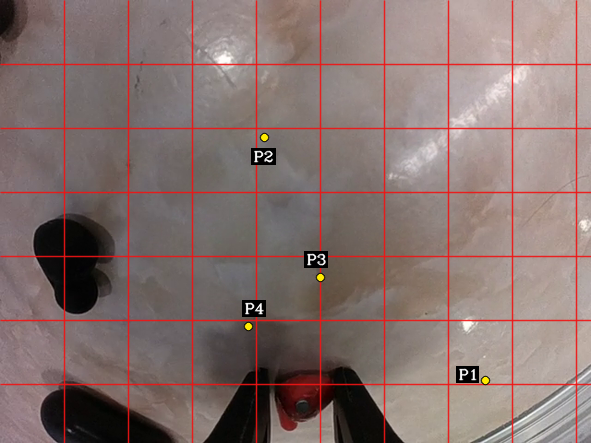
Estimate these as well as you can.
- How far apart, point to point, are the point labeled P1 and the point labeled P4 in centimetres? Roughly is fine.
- Approximately 9 cm.
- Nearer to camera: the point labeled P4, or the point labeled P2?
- The point labeled P2.
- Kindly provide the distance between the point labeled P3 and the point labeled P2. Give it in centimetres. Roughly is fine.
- Approximately 3 cm.
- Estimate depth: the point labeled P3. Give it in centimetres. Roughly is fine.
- Approximately 8 cm.
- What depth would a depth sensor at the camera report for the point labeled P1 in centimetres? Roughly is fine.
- Approximately 10 cm.
